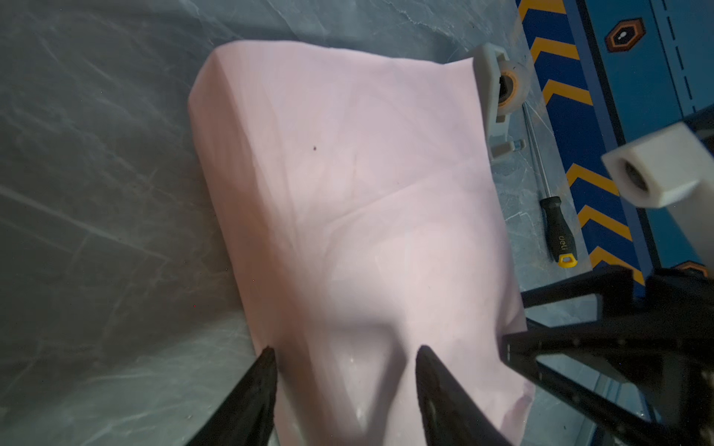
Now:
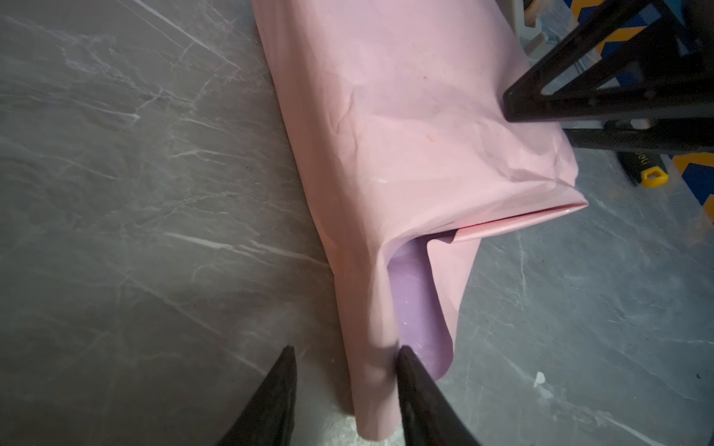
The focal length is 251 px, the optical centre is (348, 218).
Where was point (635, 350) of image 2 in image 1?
[530, 428]
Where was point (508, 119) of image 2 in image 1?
moved
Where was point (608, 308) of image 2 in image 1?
hidden
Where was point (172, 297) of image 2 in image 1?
out of view
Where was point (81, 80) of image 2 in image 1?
out of view
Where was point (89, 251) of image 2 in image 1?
out of view
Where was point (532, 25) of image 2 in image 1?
[502, 119]
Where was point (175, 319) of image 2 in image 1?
out of view
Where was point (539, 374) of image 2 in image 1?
out of view
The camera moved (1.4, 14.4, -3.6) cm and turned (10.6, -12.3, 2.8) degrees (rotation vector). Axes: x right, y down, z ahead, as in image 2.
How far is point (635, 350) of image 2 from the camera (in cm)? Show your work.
Same point in image 1: (530, 428)
Lens distortion: small, but non-square pixels can throw off triangulation
Depth by eye ≈ 22.3 cm
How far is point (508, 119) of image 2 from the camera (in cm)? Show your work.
Same point in image 1: it moved, so can't triangulate
Depth by eye ≈ 11.6 cm
